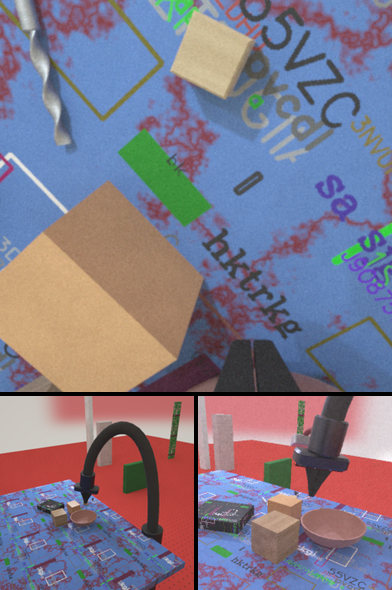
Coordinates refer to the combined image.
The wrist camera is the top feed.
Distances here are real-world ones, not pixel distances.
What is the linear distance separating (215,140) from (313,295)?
0.08 metres

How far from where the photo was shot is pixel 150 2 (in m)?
0.14

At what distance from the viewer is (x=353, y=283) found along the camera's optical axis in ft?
0.53

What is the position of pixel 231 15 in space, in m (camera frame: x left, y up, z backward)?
(-0.012, 0.062, -0.133)

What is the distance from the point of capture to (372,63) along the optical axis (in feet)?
0.42

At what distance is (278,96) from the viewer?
0.459 feet

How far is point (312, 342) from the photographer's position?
0.17 m

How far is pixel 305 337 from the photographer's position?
6.89 inches

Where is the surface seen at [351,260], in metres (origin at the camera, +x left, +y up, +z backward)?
(-0.064, -0.026, -0.157)

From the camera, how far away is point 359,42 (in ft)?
0.42

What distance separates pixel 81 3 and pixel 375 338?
0.18m

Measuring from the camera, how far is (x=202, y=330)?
0.606ft

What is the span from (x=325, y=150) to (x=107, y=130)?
8.5 cm

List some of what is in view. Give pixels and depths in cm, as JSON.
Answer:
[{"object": "cube", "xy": [212, 55], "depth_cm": 12.1}, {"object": "block", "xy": [94, 299], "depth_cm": 12.7}]
